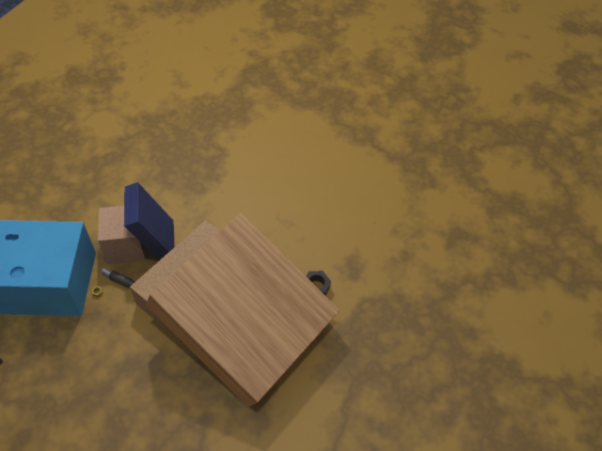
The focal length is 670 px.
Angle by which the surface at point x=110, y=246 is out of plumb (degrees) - 0 deg
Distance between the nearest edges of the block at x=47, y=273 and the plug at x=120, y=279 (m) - 0.01 metres
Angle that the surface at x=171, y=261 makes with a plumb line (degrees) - 90 deg
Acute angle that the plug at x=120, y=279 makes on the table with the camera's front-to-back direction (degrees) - 66 deg
